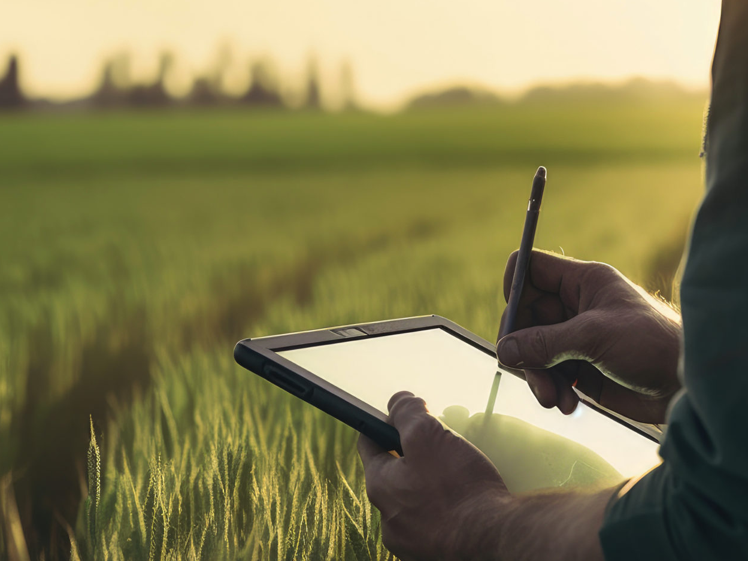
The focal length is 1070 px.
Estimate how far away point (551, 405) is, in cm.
61.1
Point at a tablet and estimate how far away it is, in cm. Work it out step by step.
Position in the image: (452, 399)
Opposite edges: (241, 341), (654, 464)
Apparent size = √((654 - 241)² + (464 - 341)²) = 431 px
Actual size ≈ 24.2 cm
Distance from the camera = focal length · actual size / apparent size = 1070 · 24.2 / 431 = 60.1 cm
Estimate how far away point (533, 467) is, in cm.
53.5
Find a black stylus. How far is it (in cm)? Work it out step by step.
Position in the image: (520, 273)
Opposite edges: (488, 415), (541, 166)
Apparent size = √((541 - 488)² + (415 - 166)²) = 255 px
Actual size ≈ 14.4 cm
Distance from the camera = focal length · actual size / apparent size = 1070 · 14.4 / 255 = 60.4 cm
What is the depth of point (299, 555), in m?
0.60
